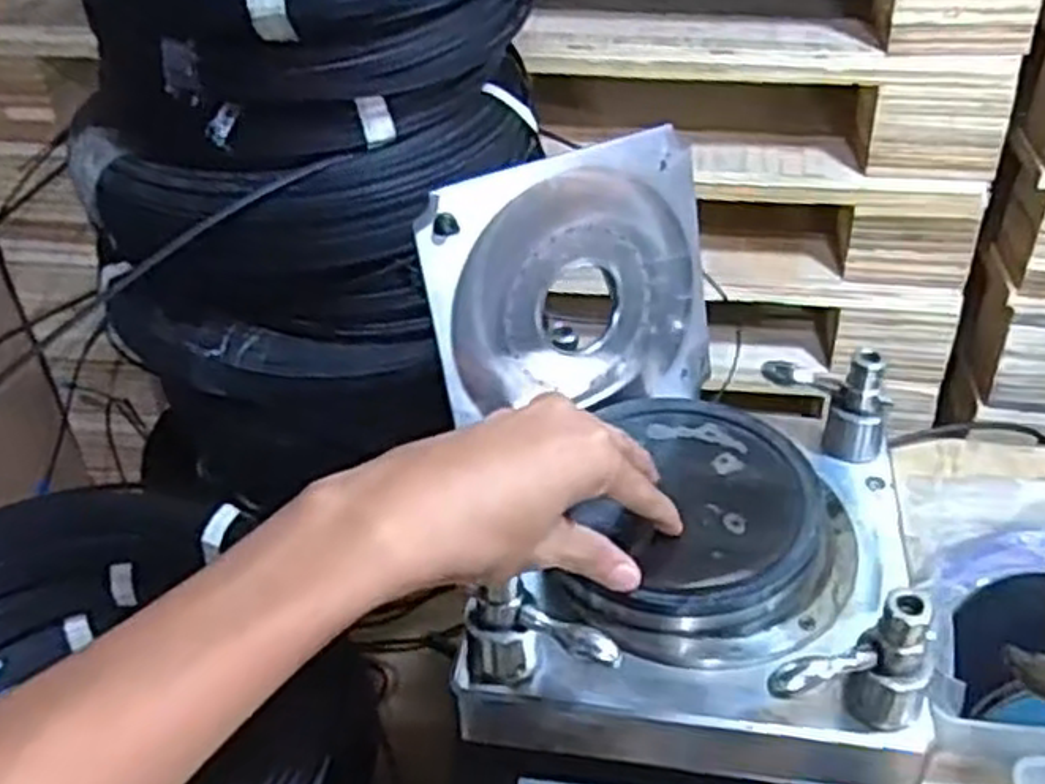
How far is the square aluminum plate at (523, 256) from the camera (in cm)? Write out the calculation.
Endpoints: (423, 282), (700, 250)
Real span ≈ 15.4 cm
Span in the image = √((700 - 423)² + (282 - 250)²) = 279 px
Focal length ≈ 990 px
Distance from the camera = focal length × real span / span in the image = 990 × 15.4 / 279 = 54.6 cm
